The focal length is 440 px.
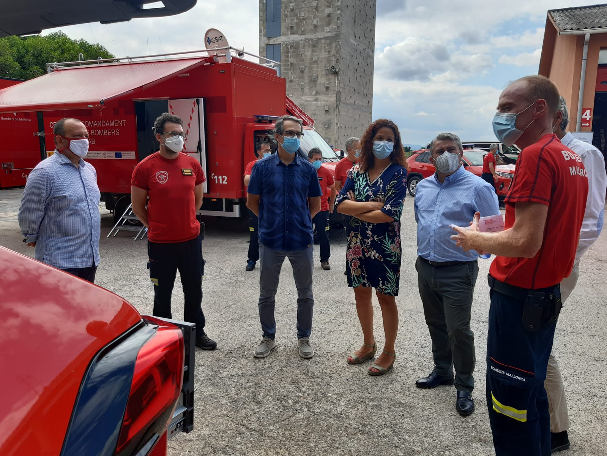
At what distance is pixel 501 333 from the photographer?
1916 mm

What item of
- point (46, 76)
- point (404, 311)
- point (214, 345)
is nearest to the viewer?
point (214, 345)

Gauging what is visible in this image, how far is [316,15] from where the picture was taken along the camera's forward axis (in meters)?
36.9

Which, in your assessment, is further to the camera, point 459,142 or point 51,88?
point 51,88

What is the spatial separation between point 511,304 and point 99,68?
1017 centimetres

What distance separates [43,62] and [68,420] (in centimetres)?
3729

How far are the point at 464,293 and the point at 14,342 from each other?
8.54 ft

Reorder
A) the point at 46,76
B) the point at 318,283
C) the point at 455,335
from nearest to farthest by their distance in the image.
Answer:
the point at 455,335 < the point at 318,283 < the point at 46,76

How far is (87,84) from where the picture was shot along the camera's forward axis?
8.53m

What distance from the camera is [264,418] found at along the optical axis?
2.89 m

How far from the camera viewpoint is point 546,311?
185 centimetres

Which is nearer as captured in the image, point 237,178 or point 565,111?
point 565,111

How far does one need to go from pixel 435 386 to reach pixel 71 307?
9.14 ft

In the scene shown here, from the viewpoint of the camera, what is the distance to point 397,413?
2.95 m

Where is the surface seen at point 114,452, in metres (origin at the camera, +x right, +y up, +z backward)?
(-0.47, -0.56, -1.09)

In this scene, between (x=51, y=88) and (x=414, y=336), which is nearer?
(x=414, y=336)

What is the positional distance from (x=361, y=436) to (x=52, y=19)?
2.84 meters

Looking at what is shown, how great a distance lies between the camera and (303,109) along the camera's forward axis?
38.5 m

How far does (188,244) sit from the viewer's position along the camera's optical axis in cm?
385

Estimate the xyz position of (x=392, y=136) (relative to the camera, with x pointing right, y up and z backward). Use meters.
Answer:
(0.70, 0.72, -3.46)

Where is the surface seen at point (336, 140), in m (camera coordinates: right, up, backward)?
(2.83, 7.62, -37.78)

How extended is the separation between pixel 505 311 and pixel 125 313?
1550mm

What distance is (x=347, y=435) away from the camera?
2715 mm
